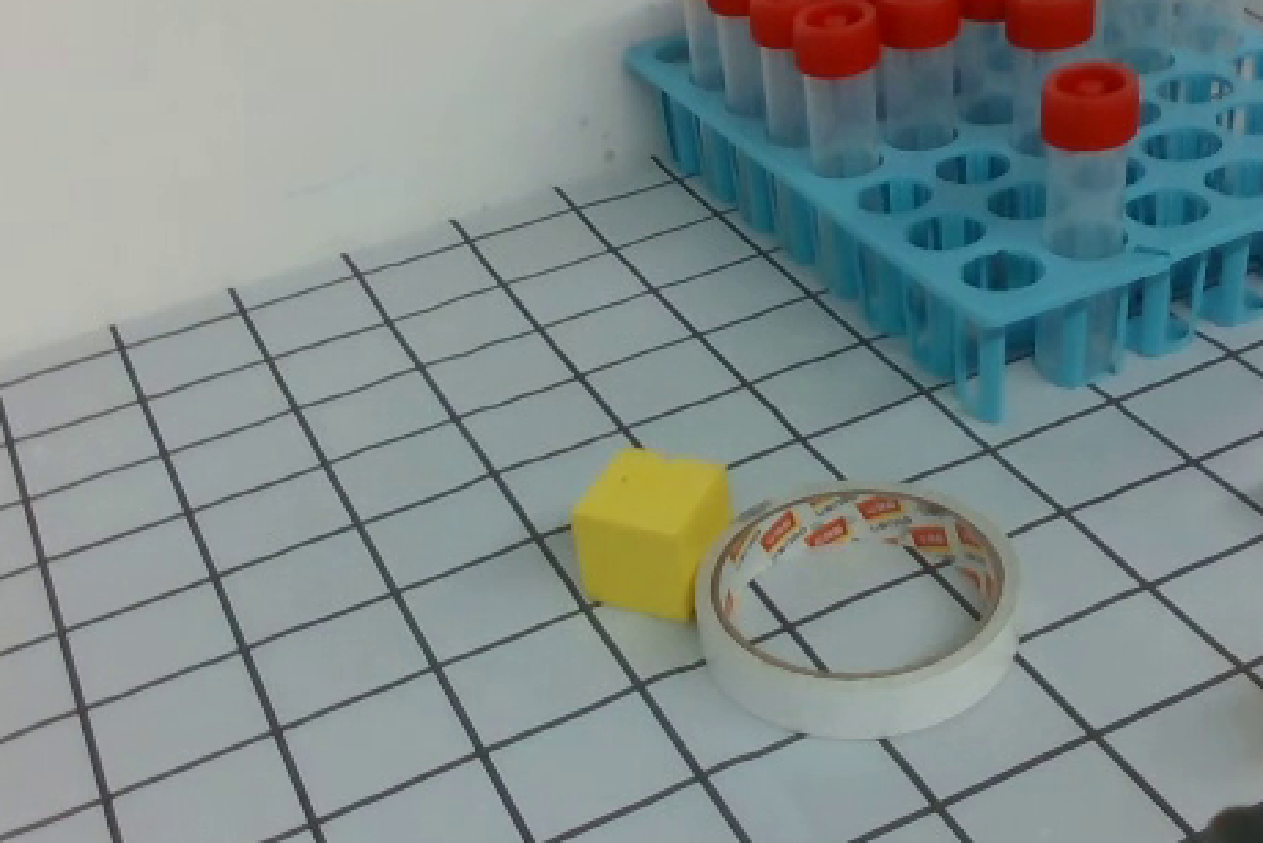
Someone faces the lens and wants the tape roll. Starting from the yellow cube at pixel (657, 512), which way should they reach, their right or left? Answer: left
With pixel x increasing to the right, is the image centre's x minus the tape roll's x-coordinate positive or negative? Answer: negative
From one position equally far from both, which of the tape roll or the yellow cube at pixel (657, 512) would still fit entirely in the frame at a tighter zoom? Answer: the yellow cube
